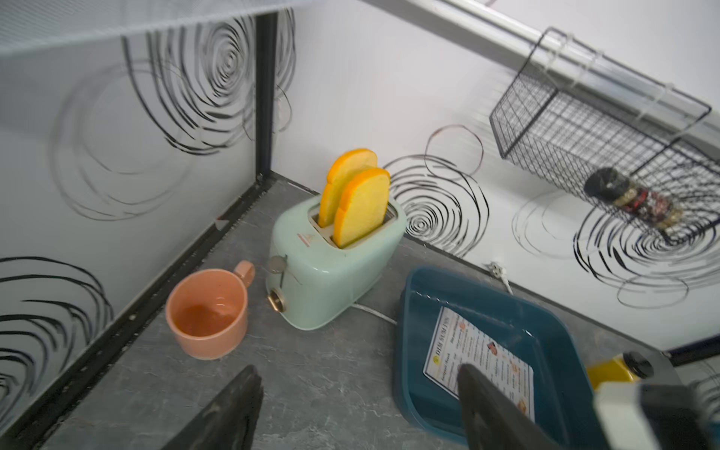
Please estimate the fingertips' distance from the orange ceramic mug at x=208, y=311.
a) 36.2 centimetres
b) 21.5 centimetres
a

